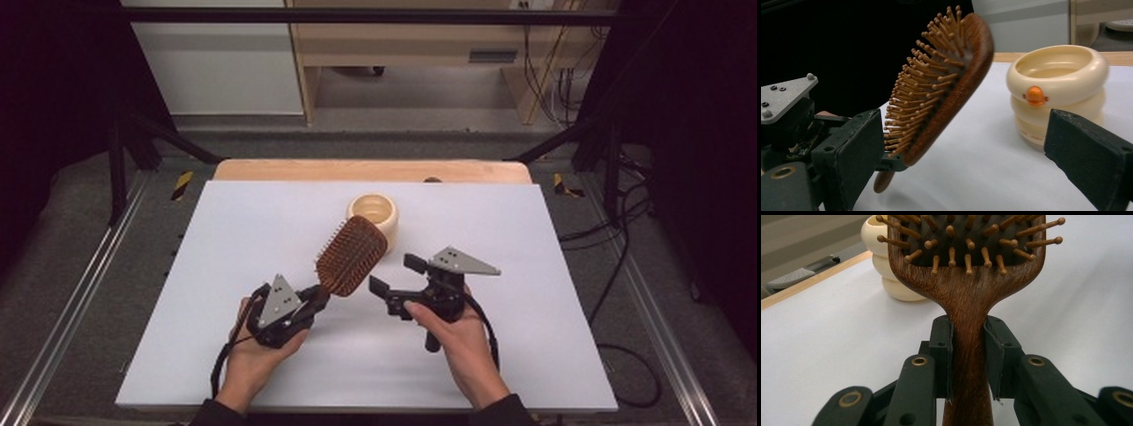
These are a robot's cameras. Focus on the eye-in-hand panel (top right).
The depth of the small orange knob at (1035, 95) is 19.5 cm.
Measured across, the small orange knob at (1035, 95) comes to 2.1 cm.
